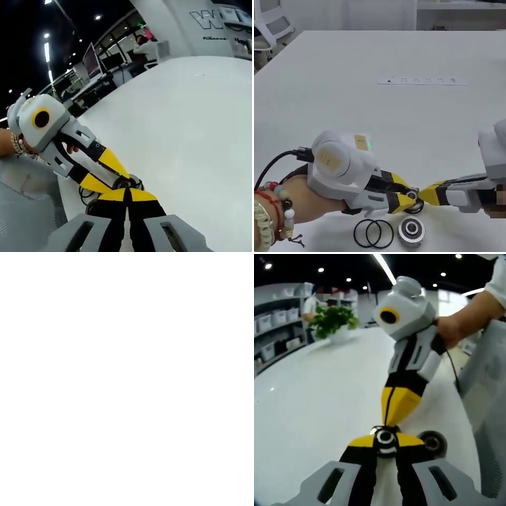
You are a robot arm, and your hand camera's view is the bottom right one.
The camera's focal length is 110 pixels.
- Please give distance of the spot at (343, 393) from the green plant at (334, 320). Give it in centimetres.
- I'd say 58.5 centimetres.
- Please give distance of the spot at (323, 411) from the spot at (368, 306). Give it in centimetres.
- I'd say 513.3 centimetres.
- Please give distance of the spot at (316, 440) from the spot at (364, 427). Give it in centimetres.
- I'd say 8.0 centimetres.
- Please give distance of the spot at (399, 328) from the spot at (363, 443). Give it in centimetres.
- I'd say 14.4 centimetres.
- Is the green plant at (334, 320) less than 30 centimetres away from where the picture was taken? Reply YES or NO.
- NO
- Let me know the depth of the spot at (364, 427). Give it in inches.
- It's roughly 6.1 inches from the lens.
